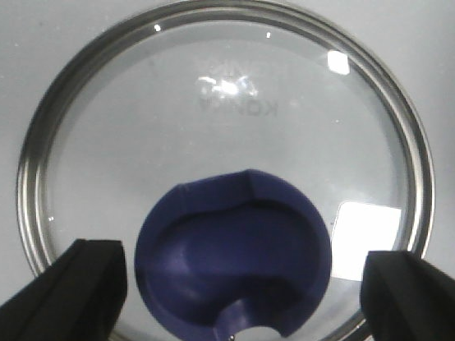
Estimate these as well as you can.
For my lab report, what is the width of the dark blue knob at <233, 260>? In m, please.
0.059
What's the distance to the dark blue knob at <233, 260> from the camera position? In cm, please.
12.2
